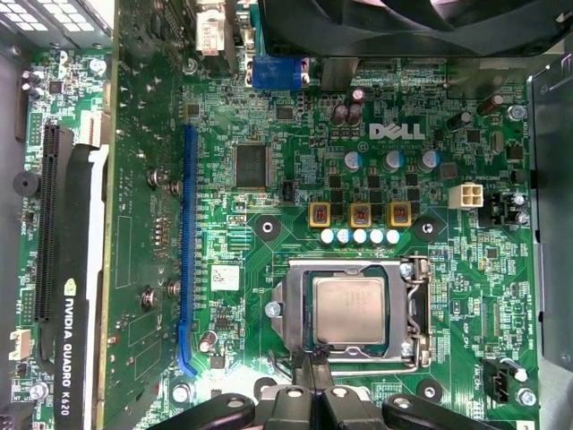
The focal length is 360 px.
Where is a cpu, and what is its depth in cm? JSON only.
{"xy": [349, 309], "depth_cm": 16.0}
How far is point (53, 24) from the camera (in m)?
0.157
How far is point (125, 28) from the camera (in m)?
0.104
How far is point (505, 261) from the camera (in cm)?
16.5
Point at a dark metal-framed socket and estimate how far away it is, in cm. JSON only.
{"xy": [414, 313], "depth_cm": 16.2}
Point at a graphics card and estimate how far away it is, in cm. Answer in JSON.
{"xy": [76, 296], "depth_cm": 9.6}
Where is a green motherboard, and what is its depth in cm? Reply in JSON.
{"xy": [269, 225], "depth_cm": 16.8}
